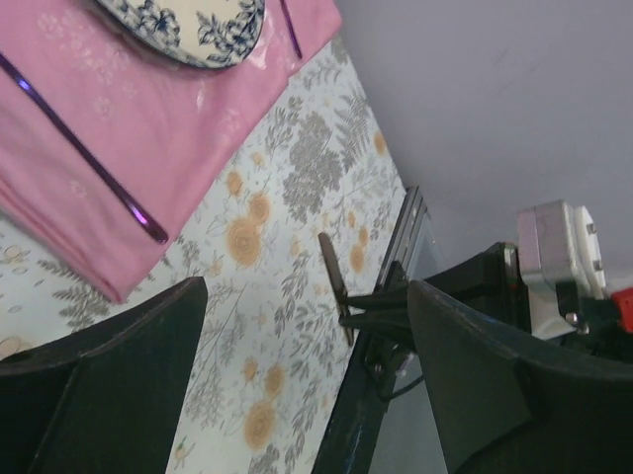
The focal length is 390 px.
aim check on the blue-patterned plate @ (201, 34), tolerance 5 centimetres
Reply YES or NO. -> NO
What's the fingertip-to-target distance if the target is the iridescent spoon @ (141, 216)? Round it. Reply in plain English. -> The distance from the fingertips to the iridescent spoon @ (141, 216) is 7 inches.
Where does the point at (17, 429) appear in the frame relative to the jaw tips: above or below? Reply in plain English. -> The point at (17, 429) appears below the jaw tips in the frame.
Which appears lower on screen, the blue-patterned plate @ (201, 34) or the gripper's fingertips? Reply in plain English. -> In the photo, the gripper's fingertips appear lower than the blue-patterned plate @ (201, 34).
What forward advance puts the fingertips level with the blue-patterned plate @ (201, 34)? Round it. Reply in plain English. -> For the fingertips to be even with the blue-patterned plate @ (201, 34), the arm must advance 10 inches.
